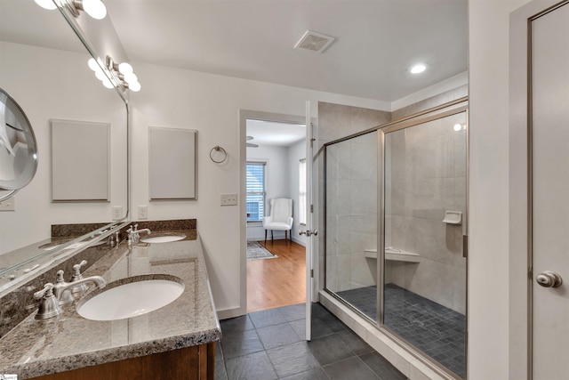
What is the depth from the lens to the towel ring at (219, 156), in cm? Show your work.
Opposite edges: (209, 155), (227, 155)
Physical size across the view ~ 18.7 cm
Apparent size = 227 - 209 = 18 px
Focal length ~ 250 px
Distance = focal length * physical size / apparent size = 250 * 18.7 / 18 = 259.7 cm
